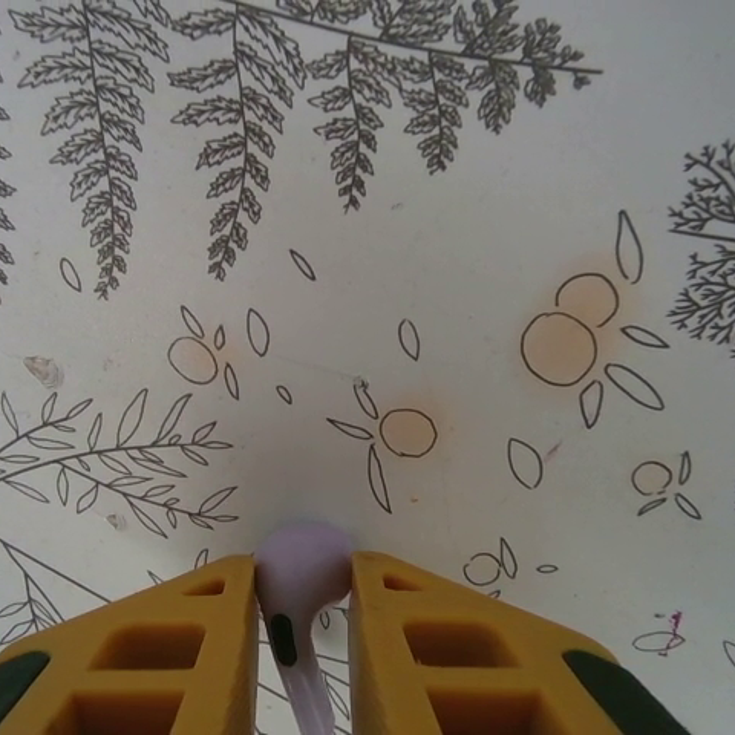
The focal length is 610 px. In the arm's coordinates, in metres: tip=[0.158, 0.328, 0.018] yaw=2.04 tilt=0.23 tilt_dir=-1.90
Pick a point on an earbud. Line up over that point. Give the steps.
Earbud: pixel (303, 565)
Where the gripper would land: (305, 577)
Offset right in the image ~ 0.000 m
Offset up in the image ~ 0.001 m
Image right, in the arm's axes = (cos(yaw), sin(yaw)) = (cos(2.04), sin(2.04)) = (-0.452, 0.892)
Image up, in the arm's axes = (-sin(yaw), cos(yaw)) = (-0.892, -0.452)
Move = offset right * image right + offset up * image up = 0.000 * (-0.452, 0.892) + 0.001 * (-0.892, -0.452) = (-0.001, 0.000) m
Goal = tip + move = (0.158, 0.328) + (-0.001, 0.000) = (0.157, 0.328) m
Distance to move = sqrt((-0.001)**2 + 0.000**2) = 0.001 m
Lined up already (within 0.02 m)? 0.001 < 0.02, so yes
